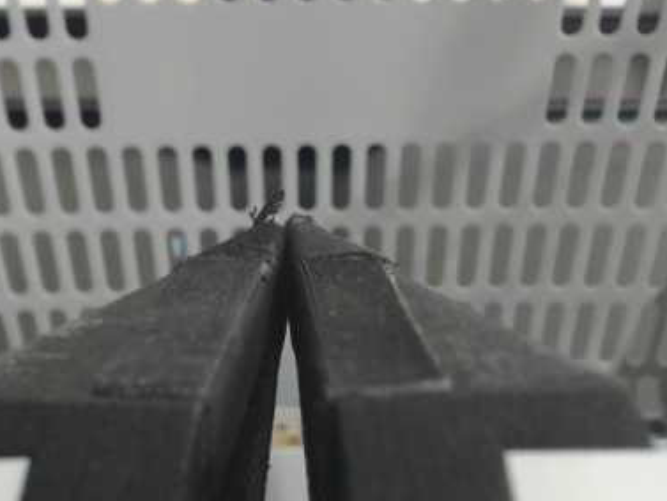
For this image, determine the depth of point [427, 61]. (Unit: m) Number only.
0.490
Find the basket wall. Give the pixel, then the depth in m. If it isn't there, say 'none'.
[506, 222], 0.541 m
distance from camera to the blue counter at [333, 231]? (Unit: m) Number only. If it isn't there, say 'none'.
none
